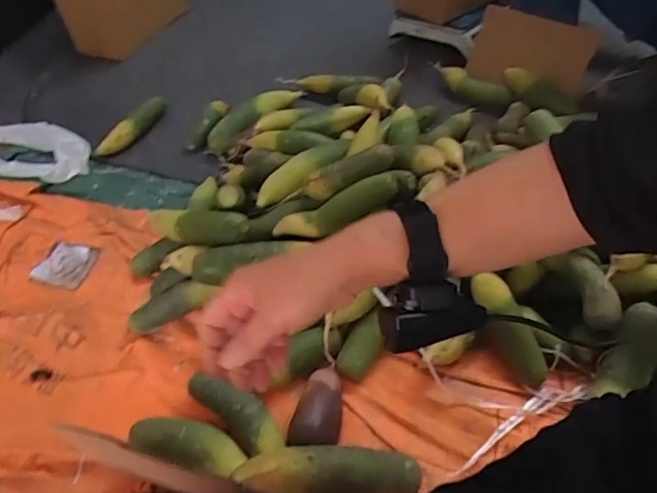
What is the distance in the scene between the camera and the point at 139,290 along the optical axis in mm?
960

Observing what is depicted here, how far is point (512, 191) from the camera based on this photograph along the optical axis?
13.79 inches

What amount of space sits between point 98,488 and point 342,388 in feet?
1.230

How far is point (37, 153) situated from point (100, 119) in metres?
0.595

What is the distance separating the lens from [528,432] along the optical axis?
0.740 metres

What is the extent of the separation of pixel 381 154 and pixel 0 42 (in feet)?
4.705

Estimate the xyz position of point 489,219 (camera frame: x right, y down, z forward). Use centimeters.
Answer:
(11.3, -1.9, 35.9)

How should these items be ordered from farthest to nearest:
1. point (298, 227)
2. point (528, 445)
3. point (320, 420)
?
point (298, 227), point (320, 420), point (528, 445)

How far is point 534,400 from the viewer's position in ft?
2.509

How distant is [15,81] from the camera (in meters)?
1.644

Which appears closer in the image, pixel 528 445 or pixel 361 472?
pixel 528 445

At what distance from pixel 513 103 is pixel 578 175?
3.249 feet

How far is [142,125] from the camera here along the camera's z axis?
1.318 metres

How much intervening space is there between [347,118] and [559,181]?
0.904 meters

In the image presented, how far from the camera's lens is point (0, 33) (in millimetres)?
1543

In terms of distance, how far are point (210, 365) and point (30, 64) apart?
1.718 meters

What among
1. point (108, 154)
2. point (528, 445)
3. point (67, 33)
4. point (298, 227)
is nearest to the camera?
point (528, 445)

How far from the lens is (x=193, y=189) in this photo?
1.180m

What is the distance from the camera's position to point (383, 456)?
67.3 centimetres

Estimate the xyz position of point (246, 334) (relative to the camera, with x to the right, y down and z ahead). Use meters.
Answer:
(-0.059, 0.063, 0.360)

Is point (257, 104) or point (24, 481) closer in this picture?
point (24, 481)

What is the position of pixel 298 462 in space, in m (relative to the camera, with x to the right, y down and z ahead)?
(-0.039, 0.270, 0.632)
